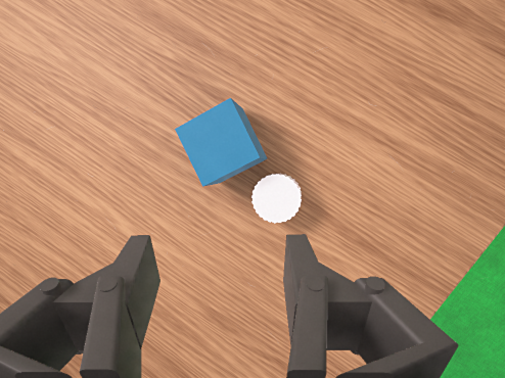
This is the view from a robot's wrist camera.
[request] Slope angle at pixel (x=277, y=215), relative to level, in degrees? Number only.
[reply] 0
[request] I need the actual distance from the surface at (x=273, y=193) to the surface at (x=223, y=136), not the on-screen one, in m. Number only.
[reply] 0.064
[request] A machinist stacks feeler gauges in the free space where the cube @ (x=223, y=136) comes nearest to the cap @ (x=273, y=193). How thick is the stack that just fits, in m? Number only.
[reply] 0.014
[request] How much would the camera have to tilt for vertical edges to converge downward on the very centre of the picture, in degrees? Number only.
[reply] 10
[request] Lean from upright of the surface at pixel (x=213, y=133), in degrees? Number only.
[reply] 90
